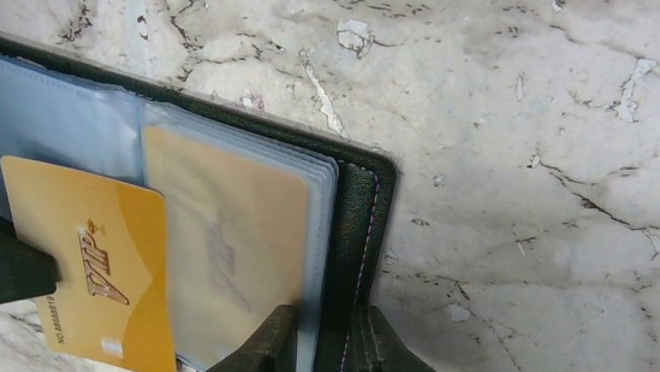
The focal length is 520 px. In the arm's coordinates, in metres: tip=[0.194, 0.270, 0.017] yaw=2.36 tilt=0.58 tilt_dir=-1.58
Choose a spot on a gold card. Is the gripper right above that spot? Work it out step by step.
Gold card: pixel (87, 217)
Going straight down, the gripper lands at: (331, 311)
Offset right in the picture ≈ -0.081 m
Offset up in the picture ≈ 0.019 m
Picture right, in the arm's axes = (cos(yaw), sin(yaw)) = (cos(2.36), sin(2.36)) = (-0.710, 0.704)
Picture up, in the arm's axes = (-sin(yaw), cos(yaw)) = (-0.704, -0.710)
Move = offset right × picture right + offset up × picture up = -0.081 × (-0.710, 0.704) + 0.019 × (-0.704, -0.710) = (0.044, -0.071) m
Goal = tip + move = (0.194, 0.270) + (0.044, -0.071) = (0.238, 0.199) m
Length of the move = √(0.044² + (-0.071)²) = 0.084 m
Lined up (within 0.02 m)? 0.084 ≥ 0.02, so no
